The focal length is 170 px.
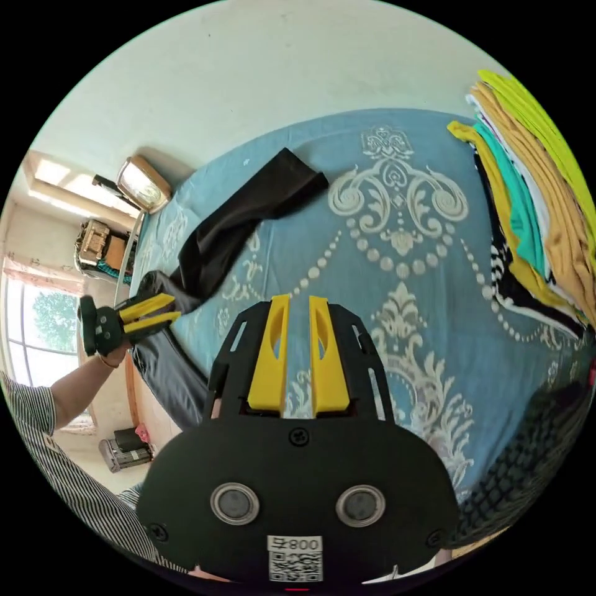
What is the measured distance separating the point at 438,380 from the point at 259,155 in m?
0.635

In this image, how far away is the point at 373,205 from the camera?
0.242 m

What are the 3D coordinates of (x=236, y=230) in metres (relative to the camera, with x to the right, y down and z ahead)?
(-0.138, -0.155, 0.344)

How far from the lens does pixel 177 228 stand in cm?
54.3

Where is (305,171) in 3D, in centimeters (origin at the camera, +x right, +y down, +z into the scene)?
(1.1, -27.2, 30.1)

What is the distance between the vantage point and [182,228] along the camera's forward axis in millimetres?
519

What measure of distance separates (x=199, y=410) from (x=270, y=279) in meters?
0.358

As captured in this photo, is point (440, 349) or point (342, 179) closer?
point (440, 349)

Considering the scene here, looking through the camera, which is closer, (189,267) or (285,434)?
(285,434)

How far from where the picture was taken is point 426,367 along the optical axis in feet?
0.591

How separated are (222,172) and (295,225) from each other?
421mm

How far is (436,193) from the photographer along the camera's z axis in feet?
0.644

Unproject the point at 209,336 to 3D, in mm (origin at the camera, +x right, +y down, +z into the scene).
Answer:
(-207, 79, 363)

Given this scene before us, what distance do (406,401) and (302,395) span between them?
0.155 meters

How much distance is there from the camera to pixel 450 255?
184mm

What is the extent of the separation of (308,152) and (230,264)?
0.318 metres

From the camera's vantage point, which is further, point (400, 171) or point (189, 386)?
point (189, 386)

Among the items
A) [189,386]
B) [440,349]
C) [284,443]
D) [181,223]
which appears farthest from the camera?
[181,223]

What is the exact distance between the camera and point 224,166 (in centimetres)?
46.0

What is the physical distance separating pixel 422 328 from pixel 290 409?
0.235 m

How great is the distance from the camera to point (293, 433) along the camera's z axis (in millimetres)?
46

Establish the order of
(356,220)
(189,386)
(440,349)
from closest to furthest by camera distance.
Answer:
1. (440,349)
2. (356,220)
3. (189,386)

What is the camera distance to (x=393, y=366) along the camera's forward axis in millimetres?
199
